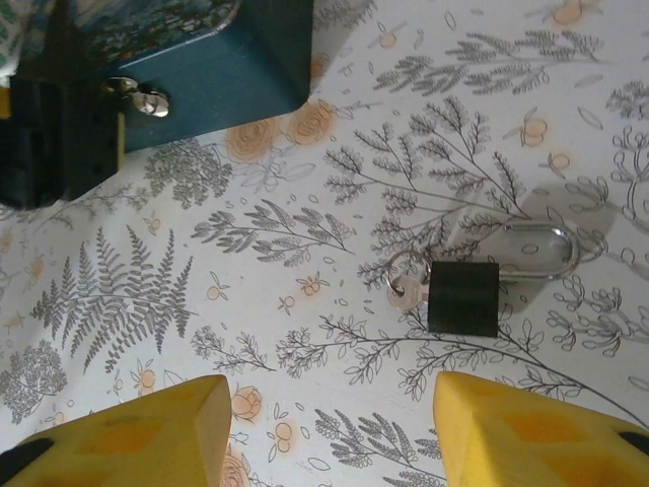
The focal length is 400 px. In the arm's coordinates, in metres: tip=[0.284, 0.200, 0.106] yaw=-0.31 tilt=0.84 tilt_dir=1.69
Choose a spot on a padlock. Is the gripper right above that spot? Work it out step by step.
Padlock: at (463, 297)
Going straight down, the gripper lands at: (420, 381)
Error right in the picture ≈ 0.024 m
Error up in the picture ≈ 0.033 m
Picture right, in the arm's axes = (cos(yaw), sin(yaw)) = (cos(-0.31), sin(-0.31)) = (0.952, -0.305)
Picture up, in the arm's axes = (-sin(yaw), cos(yaw)) = (0.305, 0.952)
Move = error right * picture right + error up * picture up = 0.024 * (0.952, -0.305) + 0.033 * (0.305, 0.952) = (0.033, 0.024) m
New position = tip + move = (0.284, 0.200) + (0.033, 0.024) = (0.317, 0.224) m
Distance to move = sqrt(0.033^2 + 0.024^2) = 0.041 m
Lined up (within 0.02 m)? 0.041 >= 0.02, so no
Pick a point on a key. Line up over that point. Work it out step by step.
Key: at (406, 289)
Going straight down, the gripper lands at: (420, 381)
Error right in the picture ≈ -0.004 m
Error up in the picture ≈ 0.041 m
Picture right, in the arm's axes = (cos(yaw), sin(yaw)) = (cos(-0.31), sin(-0.31)) = (0.952, -0.305)
Picture up, in the arm's axes = (-sin(yaw), cos(yaw)) = (0.305, 0.952)
Move = error right * picture right + error up * picture up = -0.004 * (0.952, -0.305) + 0.041 * (0.305, 0.952) = (0.009, 0.040) m
New position = tip + move = (0.284, 0.200) + (0.009, 0.040) = (0.293, 0.240) m
Distance to move = sqrt(0.009^2 + 0.040^2) = 0.041 m
Lined up before moving (within 0.02 m)? 0.041 >= 0.02, so no
